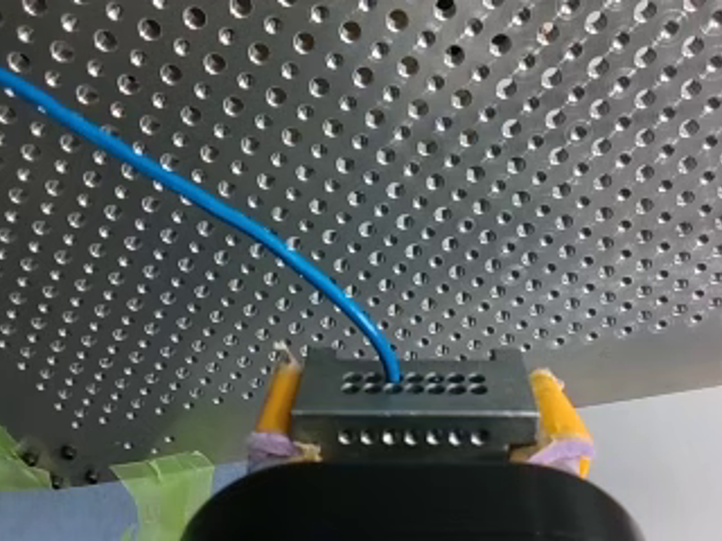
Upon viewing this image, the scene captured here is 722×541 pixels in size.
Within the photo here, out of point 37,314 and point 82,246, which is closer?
point 82,246

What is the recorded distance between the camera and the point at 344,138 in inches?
12.60

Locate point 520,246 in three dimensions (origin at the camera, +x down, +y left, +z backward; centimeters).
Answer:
(-1.3, -8.5, -35.7)

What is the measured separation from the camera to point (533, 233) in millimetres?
352

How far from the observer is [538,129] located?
0.313 meters

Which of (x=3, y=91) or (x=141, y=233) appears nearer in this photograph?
(x=3, y=91)

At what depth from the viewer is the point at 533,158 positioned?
0.323m

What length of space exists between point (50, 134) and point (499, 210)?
21.5 centimetres

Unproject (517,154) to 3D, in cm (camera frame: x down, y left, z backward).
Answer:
(-5.6, -7.5, -32.2)

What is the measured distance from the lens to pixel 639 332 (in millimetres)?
398

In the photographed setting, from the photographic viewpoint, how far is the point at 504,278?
1.223 ft

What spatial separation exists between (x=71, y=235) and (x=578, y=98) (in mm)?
263

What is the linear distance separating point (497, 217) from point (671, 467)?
16.15 inches

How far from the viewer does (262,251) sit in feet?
1.225

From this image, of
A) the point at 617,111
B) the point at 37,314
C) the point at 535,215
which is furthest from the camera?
the point at 37,314

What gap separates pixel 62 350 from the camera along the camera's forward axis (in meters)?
0.419

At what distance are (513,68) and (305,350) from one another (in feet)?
0.674
